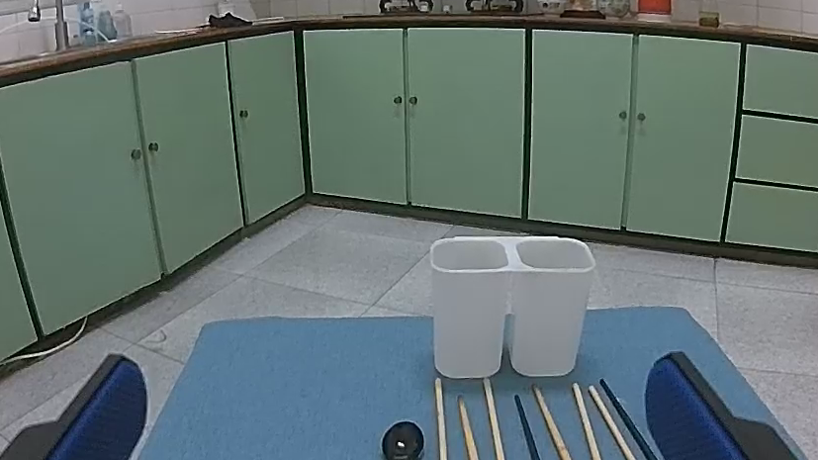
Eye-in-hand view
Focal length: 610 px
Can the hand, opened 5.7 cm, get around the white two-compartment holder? Nope
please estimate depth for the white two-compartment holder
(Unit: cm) I'd say 52.6 cm.
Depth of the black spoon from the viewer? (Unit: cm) The camera is 46.9 cm from the black spoon.
